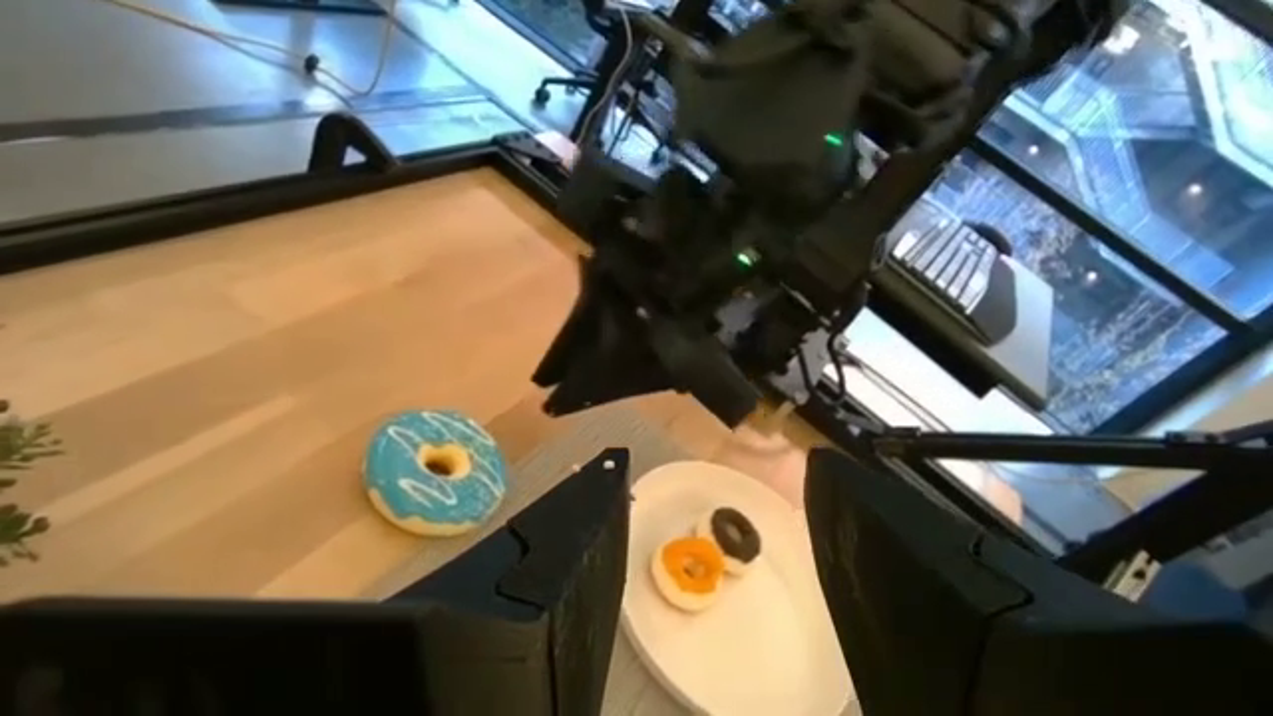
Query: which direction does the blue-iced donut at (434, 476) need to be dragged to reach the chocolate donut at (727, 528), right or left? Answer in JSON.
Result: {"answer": "right"}
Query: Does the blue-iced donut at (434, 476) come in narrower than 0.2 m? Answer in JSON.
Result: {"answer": true}
